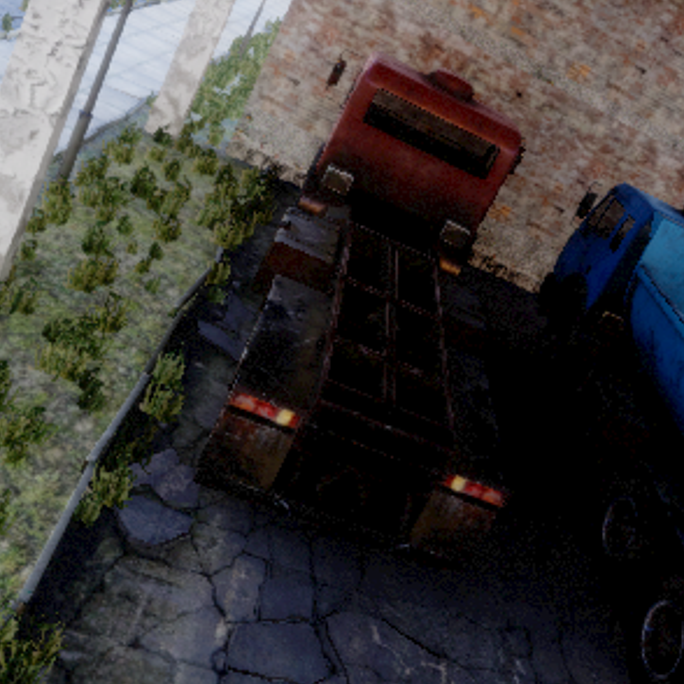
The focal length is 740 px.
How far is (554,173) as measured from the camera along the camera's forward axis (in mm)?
15470

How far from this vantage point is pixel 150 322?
987 centimetres

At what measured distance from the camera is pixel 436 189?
11.9 m

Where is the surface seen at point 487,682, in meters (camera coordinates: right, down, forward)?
(1.41, 3.04, 7.48)

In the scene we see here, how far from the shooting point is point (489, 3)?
1382 cm

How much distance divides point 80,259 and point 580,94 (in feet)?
33.5

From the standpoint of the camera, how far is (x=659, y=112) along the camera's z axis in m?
14.6

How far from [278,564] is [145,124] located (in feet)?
34.7

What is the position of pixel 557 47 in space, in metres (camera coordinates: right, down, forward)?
(4.44, -6.09, 14.12)

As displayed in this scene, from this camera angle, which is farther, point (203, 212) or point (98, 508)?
point (203, 212)

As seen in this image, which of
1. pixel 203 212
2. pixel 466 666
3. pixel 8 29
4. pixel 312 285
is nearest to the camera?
pixel 466 666

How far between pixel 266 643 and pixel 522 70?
11.8 meters

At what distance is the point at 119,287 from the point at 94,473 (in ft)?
11.4

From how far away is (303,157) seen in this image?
51.7 ft

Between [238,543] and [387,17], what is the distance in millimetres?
10715

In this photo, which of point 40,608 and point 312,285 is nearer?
point 40,608

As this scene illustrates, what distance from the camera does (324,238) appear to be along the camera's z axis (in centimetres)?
1045

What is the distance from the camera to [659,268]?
35.4 feet

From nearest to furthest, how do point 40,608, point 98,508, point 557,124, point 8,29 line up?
point 40,608 → point 98,508 → point 557,124 → point 8,29

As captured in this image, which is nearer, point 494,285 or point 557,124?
point 557,124

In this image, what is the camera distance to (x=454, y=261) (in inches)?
487

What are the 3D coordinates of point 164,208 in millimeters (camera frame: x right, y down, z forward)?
(-2755, -2228, 12208)

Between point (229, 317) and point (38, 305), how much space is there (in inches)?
97.1
